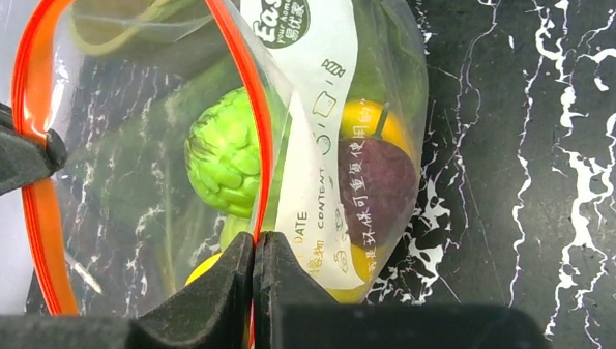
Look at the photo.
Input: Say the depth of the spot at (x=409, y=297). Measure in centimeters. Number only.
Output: 35.0
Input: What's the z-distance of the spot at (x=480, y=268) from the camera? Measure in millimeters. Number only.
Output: 328
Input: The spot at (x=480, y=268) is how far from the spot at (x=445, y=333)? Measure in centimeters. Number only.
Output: 32.0
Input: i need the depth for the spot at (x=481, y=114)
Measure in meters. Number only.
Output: 0.350
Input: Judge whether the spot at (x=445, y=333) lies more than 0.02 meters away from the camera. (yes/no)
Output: Yes.
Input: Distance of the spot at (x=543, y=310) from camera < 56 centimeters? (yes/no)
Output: Yes.
